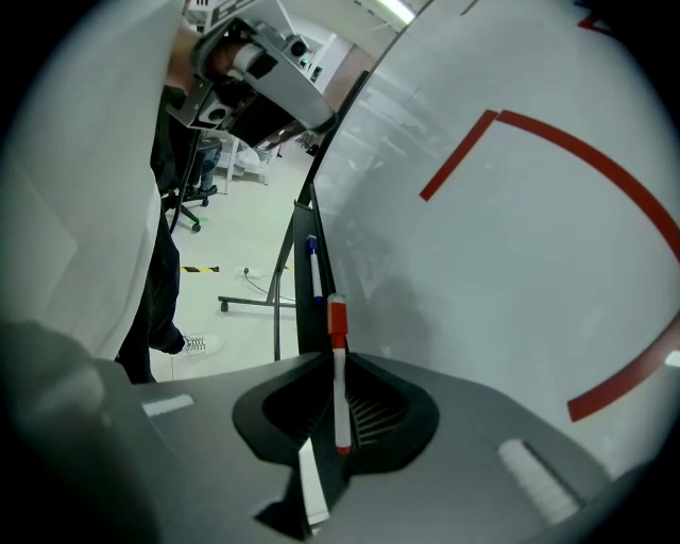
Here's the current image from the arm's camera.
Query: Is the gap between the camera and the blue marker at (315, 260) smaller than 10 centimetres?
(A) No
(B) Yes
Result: A
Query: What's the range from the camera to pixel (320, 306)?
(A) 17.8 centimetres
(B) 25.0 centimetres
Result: A
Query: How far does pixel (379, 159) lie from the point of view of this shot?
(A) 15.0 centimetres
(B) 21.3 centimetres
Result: A
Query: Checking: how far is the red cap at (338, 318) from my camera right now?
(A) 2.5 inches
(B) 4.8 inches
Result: B
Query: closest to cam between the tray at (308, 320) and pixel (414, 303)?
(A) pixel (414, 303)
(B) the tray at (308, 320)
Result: A
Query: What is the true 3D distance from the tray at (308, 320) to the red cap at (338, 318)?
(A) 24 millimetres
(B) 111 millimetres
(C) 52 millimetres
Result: C
